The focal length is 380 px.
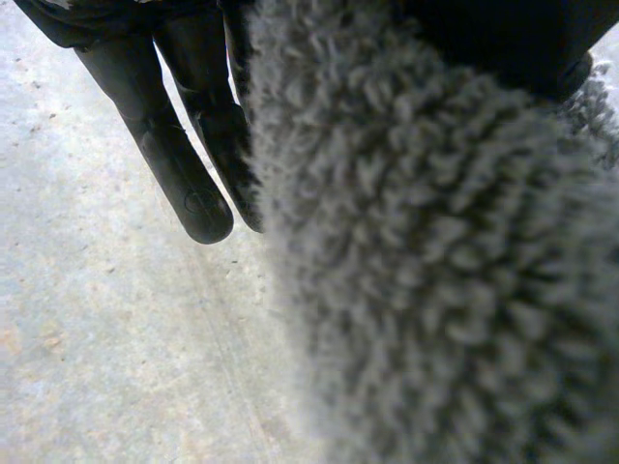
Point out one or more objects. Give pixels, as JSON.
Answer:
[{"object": "towel", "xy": [436, 271]}]

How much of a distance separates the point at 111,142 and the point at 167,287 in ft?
0.96

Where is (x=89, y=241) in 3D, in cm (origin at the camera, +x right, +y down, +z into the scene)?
(-38.8, 1.0, 66.3)

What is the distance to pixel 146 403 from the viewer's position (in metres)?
0.65

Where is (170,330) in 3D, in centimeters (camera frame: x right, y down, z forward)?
(-25.3, 17.2, 68.5)

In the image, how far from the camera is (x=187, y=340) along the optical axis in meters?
0.69

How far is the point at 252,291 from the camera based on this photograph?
2.469 feet

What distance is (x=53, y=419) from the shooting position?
1.960 feet

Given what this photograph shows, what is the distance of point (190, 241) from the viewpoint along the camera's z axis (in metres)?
0.73

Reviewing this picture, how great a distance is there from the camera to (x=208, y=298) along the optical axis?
71.9 cm

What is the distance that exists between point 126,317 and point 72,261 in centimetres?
13.3

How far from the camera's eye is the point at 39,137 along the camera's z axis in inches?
26.07

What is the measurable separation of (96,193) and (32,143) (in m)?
0.13

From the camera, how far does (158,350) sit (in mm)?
671

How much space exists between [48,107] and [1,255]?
0.27 meters
